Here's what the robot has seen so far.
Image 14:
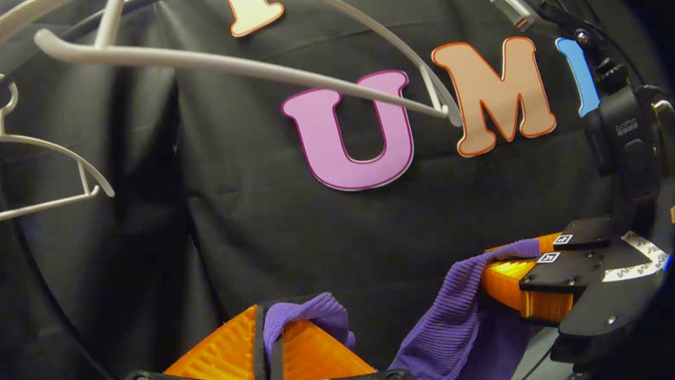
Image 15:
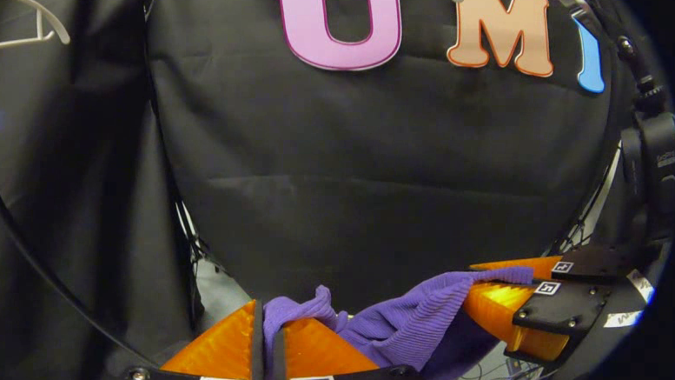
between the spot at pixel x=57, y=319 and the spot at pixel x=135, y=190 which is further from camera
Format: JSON {"estimate": "spot at pixel x=135, y=190"}
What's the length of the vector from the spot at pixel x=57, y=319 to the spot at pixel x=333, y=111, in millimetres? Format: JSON {"estimate_mm": 790}
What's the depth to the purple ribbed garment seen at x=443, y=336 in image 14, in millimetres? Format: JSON {"estimate_mm": 146}
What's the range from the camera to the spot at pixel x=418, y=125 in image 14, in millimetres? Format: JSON {"estimate_mm": 586}
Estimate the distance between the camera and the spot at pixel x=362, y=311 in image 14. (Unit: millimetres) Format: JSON {"estimate_mm": 645}
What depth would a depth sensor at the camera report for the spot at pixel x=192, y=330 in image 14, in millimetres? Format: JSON {"estimate_mm": 541}
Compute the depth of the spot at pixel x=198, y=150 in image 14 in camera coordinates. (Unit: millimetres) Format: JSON {"estimate_mm": 642}
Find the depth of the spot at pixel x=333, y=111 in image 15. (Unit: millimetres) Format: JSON {"estimate_mm": 567}
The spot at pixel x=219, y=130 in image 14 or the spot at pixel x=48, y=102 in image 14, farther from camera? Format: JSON {"estimate": "spot at pixel x=219, y=130 in image 14"}
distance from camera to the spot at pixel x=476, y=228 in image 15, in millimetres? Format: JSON {"estimate_mm": 700}
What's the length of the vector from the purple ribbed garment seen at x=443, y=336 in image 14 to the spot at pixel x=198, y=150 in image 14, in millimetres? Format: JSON {"estimate_mm": 690}
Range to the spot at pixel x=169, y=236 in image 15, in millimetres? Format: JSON {"estimate_mm": 607}
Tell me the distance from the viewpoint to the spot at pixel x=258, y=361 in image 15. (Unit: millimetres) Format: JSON {"estimate_mm": 85}
